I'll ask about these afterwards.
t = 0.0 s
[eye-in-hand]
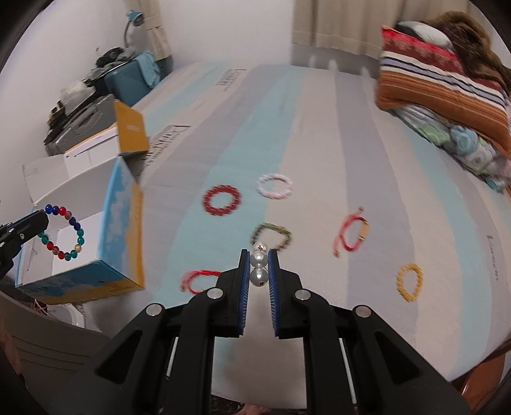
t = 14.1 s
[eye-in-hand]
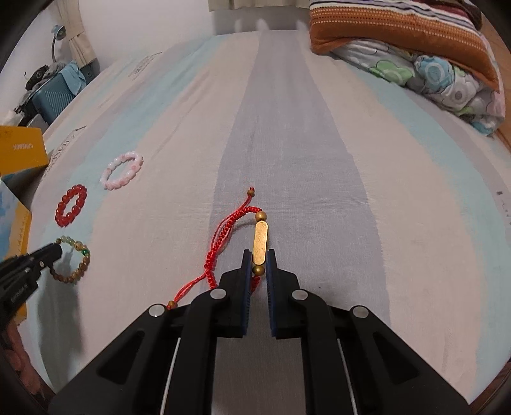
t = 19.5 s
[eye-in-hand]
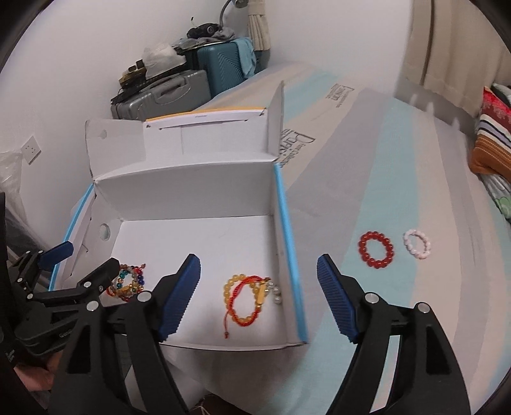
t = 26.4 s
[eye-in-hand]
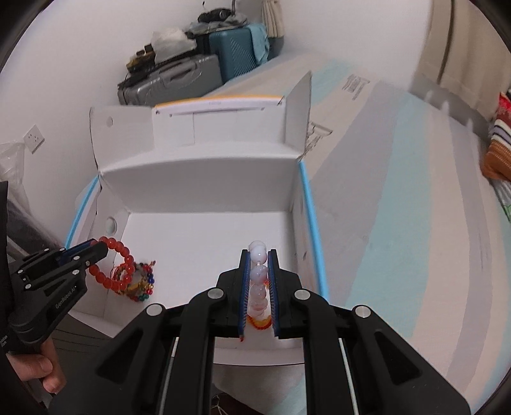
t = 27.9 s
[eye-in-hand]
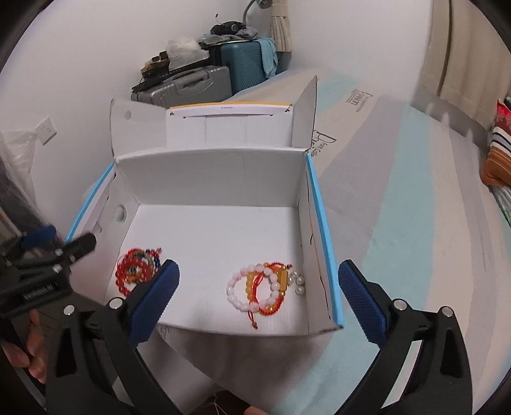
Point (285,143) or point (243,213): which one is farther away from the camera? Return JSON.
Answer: {"answer": "point (285,143)"}
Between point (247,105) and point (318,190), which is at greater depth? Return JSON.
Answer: {"answer": "point (247,105)"}
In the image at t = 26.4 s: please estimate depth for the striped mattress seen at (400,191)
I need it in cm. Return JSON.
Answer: {"answer_cm": 36.9}
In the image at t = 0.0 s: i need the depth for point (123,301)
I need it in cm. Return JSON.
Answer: {"answer_cm": 25.4}
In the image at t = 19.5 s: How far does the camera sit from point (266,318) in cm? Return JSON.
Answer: {"answer_cm": 24.4}
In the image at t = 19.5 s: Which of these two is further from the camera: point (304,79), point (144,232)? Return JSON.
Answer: {"answer": "point (304,79)"}
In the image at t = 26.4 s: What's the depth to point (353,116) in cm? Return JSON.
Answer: {"answer_cm": 56.7}
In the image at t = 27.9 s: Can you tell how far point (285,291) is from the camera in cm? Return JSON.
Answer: {"answer_cm": 25.6}
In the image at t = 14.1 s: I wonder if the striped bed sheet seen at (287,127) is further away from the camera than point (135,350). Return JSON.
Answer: {"answer": true}
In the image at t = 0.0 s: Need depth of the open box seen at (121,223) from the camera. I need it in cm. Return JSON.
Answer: {"answer_cm": 26.5}
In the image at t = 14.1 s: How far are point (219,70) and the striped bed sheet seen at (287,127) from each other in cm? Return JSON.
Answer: {"answer_cm": 35.5}
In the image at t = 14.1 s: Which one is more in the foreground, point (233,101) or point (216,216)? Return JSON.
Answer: {"answer": "point (216,216)"}
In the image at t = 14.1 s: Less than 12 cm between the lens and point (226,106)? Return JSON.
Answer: {"answer": false}
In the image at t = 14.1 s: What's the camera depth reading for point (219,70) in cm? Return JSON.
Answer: {"answer_cm": 42.7}
